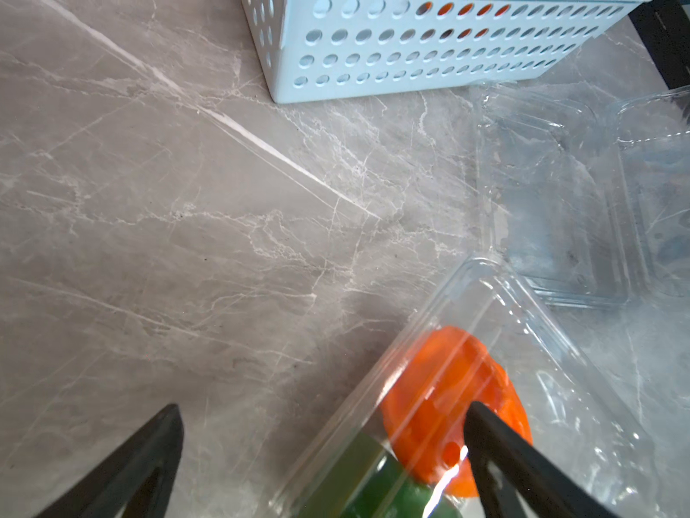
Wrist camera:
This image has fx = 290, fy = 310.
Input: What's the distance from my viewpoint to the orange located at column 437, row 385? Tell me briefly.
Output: Somewhere near 144 millimetres.
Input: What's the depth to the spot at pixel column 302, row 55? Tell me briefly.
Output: 157 millimetres or so.
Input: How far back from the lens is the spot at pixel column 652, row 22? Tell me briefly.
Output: Approximately 377 millimetres.
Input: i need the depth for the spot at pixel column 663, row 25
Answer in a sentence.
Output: Its depth is about 373 millimetres.
